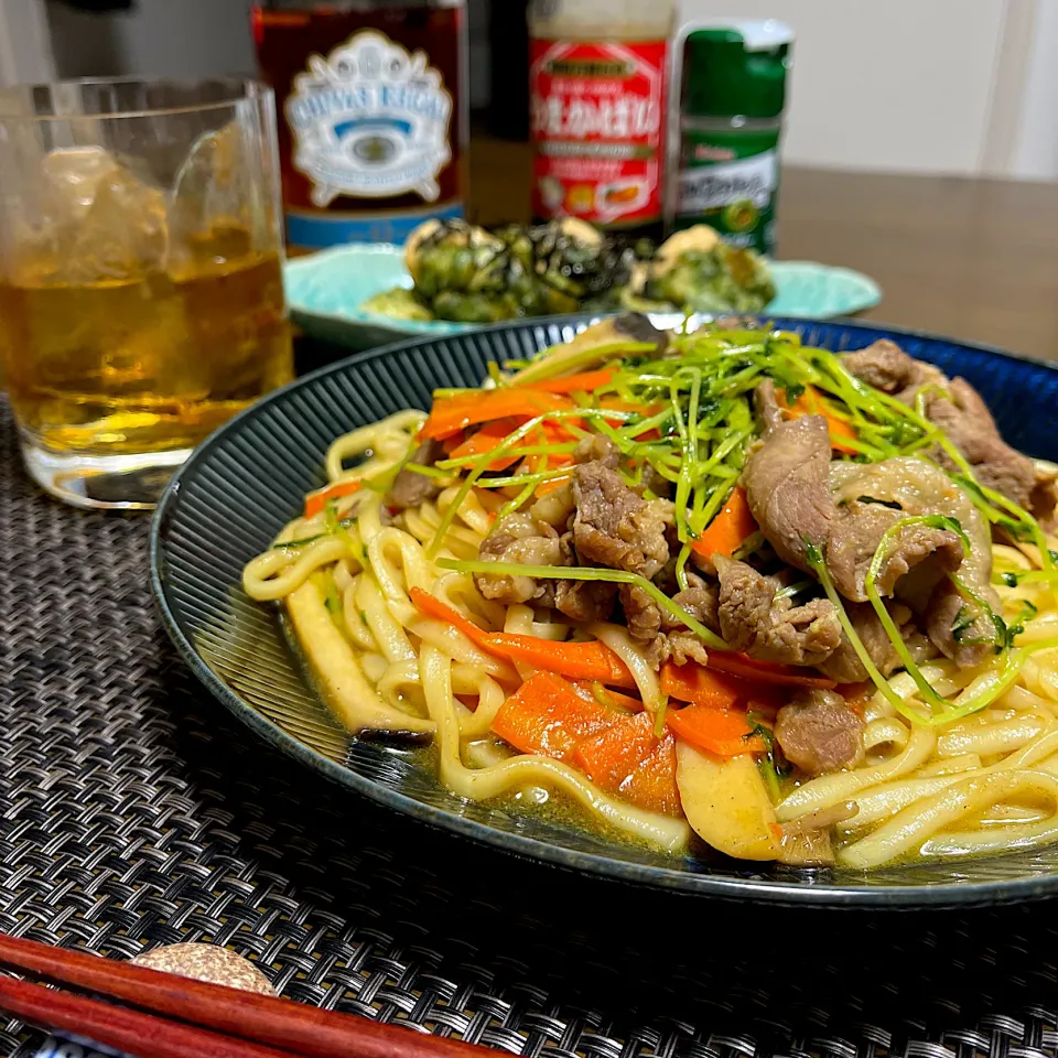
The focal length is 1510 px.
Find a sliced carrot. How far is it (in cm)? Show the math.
Position in the image: (533, 647)
Endpoints: (414, 605), (635, 682)
Size in pixels = sqrt((635 - 414)^2 + (682 - 605)^2) = 234 px
Real size ≈ 4.9 cm
Depth = focal length * real size / size in pixels = 1510 * 4.9 / 234 = 31.6 cm
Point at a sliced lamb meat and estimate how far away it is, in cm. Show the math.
Position in the image: (848, 506)
Endpoints: (746, 466), (960, 552)
Size in pixels = sqrt((960 - 746)^2 + (552 - 466)^2) = 231 px
Real size ≈ 4.7 cm
Depth = focal length * real size / size in pixels = 1510 * 4.7 / 231 = 30.7 cm
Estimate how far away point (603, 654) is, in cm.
31.6
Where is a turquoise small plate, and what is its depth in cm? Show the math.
Position in the image: (382, 270)
Endpoints: (290, 297), (881, 292)
Size in pixels = sqrt((881 - 290)^2 + (297 - 292)^2) = 591 px
Real size ≈ 20.6 cm
Depth = focal length * real size / size in pixels = 1510 * 20.6 / 591 = 52.6 cm
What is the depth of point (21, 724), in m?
0.320
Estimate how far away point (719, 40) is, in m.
0.557
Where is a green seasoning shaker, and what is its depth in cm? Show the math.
Position in the image: (733, 129)
Endpoints: (729, 241), (737, 19)
Size in pixels = sqrt((737 - 729)^2 + (241 - 19)^2) = 222 px
Real size ≈ 8.4 cm
Depth = focal length * real size / size in pixels = 1510 * 8.4 / 222 = 57.1 cm
